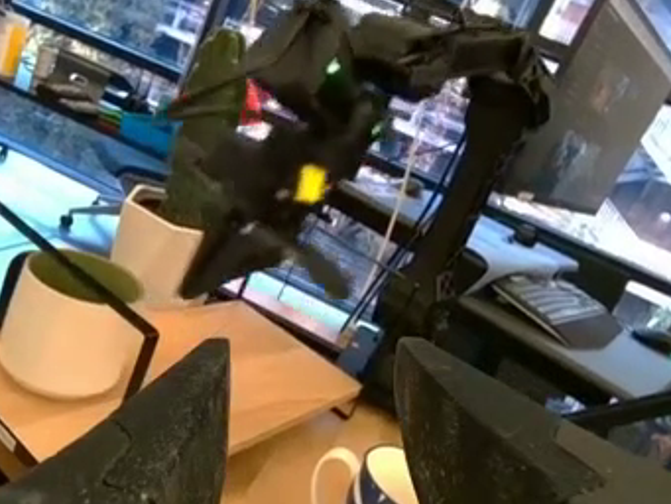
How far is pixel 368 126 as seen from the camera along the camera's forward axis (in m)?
0.47

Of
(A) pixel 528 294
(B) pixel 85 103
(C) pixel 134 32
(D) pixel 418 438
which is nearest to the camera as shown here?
(D) pixel 418 438

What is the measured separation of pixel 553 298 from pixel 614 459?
55.89 inches

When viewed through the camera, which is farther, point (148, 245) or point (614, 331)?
point (614, 331)

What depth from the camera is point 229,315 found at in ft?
2.52

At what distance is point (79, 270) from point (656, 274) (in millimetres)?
3565

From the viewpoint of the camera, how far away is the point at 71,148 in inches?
132.29

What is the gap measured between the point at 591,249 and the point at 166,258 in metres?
3.17

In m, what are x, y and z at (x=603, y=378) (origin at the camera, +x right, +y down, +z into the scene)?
(0.450, 0.217, 1.152)

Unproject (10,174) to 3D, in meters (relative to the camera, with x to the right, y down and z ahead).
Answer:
(-1.768, -0.424, 3.262)

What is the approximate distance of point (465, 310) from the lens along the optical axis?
1.27 m

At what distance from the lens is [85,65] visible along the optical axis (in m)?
2.26

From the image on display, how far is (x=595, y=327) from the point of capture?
4.624ft

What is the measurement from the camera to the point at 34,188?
3.23 metres

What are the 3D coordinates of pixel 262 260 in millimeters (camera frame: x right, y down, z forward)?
(-55, 7, 468)

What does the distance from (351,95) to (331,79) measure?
26 millimetres

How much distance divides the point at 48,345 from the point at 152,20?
344.0 cm

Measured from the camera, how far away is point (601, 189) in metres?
1.55

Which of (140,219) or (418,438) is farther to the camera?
(140,219)

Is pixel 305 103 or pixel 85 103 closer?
pixel 305 103

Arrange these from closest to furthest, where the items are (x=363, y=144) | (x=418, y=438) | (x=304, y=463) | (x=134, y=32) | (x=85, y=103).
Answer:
(x=418, y=438) → (x=363, y=144) → (x=304, y=463) → (x=85, y=103) → (x=134, y=32)

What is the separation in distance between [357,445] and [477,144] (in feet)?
1.17

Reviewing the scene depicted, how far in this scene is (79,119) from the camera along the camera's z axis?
203.0cm
